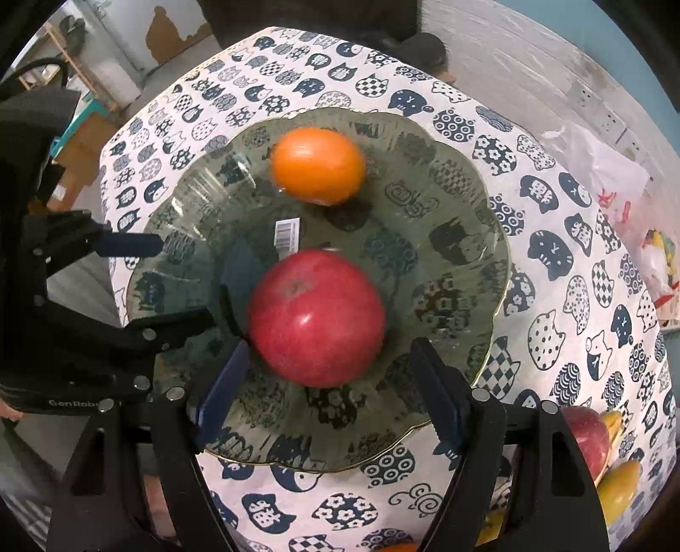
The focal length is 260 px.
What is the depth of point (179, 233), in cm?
20.9
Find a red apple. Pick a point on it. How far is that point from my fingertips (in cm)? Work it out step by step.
Where the fingertips would meet: at (330, 347), depth ≈ 12.9 cm
Red apple: at (316, 316), depth ≈ 10.7 cm
Ahead = object depth - fingertip depth = 10.7 - 12.9 = -2.2 cm
Right of the fingertips ≈ -0.6 cm
Down from the fingertips ≈ -1.9 cm
Total distance = √(ahead² + right² + down²) = √((-2.2)² + (-0.6)² + (-1.9)²) = 3.0 cm
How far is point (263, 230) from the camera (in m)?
0.209
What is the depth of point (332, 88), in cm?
25.1
